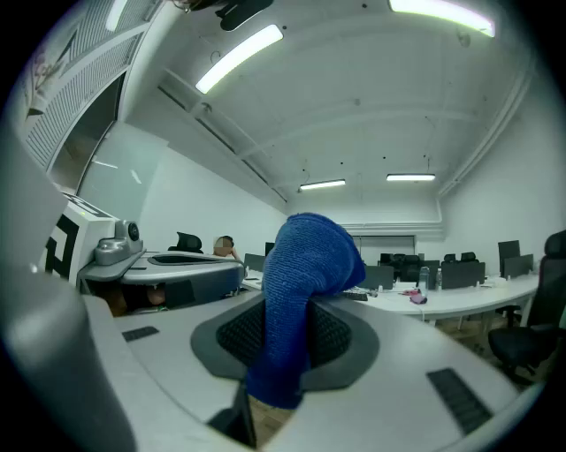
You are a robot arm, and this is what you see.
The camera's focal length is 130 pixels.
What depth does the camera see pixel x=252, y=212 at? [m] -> That's 3.50 m.
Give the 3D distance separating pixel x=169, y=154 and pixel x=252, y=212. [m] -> About 2.29 m, straight-line.
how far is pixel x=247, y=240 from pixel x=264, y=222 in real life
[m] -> They're about 0.89 m apart.
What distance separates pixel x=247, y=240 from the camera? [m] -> Somewhere near 3.23 m.
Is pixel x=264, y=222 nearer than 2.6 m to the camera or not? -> no
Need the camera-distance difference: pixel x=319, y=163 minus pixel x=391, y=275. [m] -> About 2.20 m further away.
